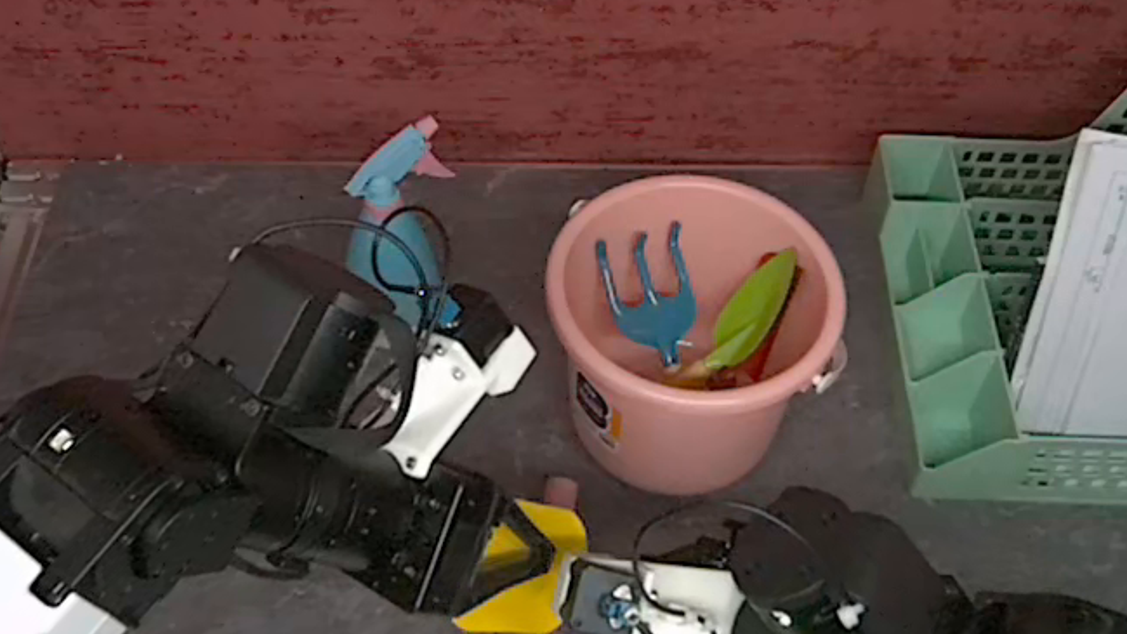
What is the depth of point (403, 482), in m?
0.57
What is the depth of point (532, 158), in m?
1.26
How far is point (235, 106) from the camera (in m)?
1.22
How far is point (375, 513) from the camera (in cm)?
55.9
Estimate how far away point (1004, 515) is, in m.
1.00
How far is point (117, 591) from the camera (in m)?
0.45
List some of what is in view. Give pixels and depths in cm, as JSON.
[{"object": "green plastic file organizer", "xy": [969, 223], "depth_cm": 108.6}]
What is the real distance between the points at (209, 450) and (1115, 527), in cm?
78.3
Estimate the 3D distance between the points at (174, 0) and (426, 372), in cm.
65.9
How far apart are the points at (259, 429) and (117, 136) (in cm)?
83.0
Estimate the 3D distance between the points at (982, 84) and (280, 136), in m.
0.68
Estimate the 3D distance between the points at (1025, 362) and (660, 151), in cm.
43.6
